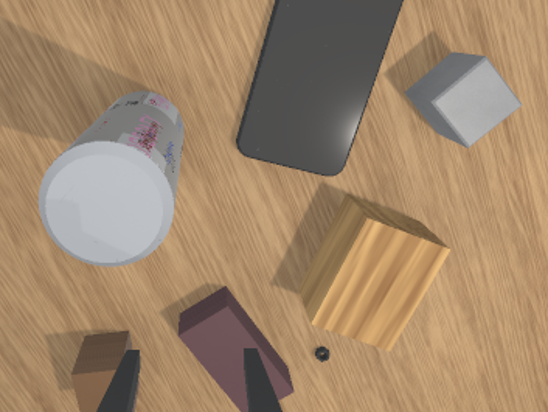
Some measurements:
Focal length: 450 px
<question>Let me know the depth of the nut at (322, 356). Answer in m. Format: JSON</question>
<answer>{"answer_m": 0.379}</answer>
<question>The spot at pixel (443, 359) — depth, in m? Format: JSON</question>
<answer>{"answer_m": 0.399}</answer>
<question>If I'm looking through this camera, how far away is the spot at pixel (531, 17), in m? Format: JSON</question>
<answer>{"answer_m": 0.302}</answer>
